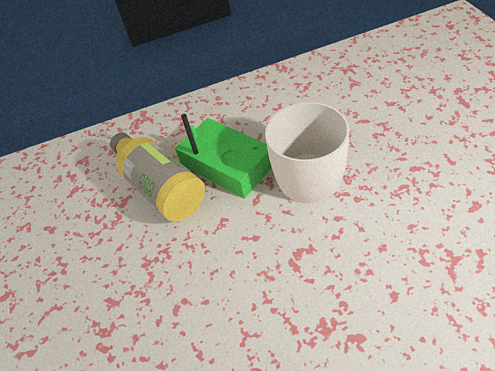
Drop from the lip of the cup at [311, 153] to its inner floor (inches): 3.2
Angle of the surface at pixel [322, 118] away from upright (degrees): 1
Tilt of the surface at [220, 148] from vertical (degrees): 89
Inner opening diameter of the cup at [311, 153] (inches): 3.6
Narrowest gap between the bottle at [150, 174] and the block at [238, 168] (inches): 0.5
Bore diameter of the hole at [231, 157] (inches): 1.1
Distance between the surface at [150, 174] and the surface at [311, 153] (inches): 8.3
